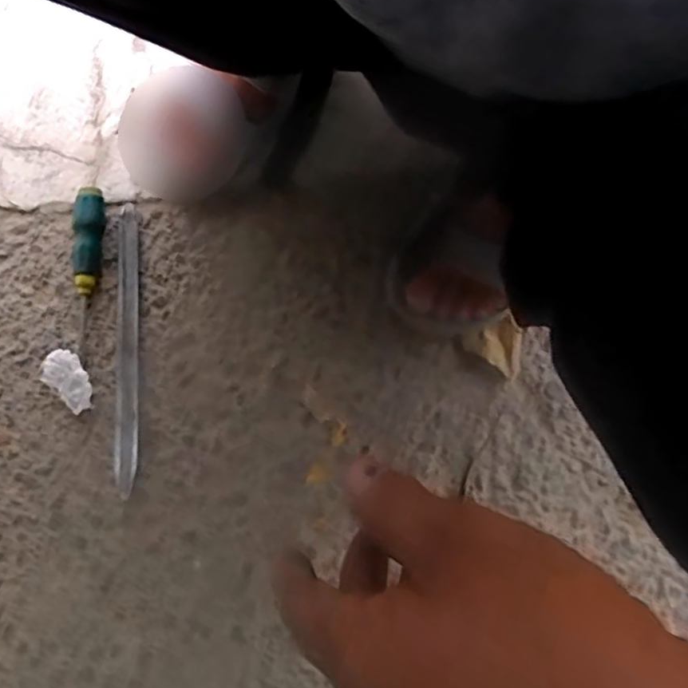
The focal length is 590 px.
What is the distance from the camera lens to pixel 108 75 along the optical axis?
56.2 cm

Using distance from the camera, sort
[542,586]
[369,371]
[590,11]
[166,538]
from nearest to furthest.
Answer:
[542,586], [590,11], [166,538], [369,371]

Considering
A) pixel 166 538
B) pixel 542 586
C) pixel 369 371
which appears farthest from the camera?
pixel 369 371

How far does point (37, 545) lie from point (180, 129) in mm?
399

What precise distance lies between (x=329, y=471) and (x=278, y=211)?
0.245 m

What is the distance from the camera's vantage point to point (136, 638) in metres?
0.512

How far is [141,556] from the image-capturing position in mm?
521

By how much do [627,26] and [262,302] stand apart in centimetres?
40.6

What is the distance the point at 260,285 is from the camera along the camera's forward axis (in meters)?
0.570

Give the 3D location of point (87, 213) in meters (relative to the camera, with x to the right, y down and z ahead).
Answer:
(-0.248, -0.125, 0.520)

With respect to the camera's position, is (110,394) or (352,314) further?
(352,314)

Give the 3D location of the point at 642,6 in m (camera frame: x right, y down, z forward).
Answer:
(0.096, -0.112, 0.200)

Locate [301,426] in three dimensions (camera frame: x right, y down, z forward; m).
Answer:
(-0.045, 0.070, 0.562)

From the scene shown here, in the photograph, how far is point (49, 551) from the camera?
503mm

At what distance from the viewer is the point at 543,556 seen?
19.6 centimetres

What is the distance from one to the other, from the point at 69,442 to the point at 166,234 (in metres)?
0.214

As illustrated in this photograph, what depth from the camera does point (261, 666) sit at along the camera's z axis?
531 mm

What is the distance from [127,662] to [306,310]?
332mm

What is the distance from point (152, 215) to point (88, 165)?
8.7cm

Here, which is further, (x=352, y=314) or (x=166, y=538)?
(x=352, y=314)

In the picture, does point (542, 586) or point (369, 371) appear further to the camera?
point (369, 371)

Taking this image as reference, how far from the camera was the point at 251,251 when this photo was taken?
22.34 inches

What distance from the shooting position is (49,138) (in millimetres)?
543
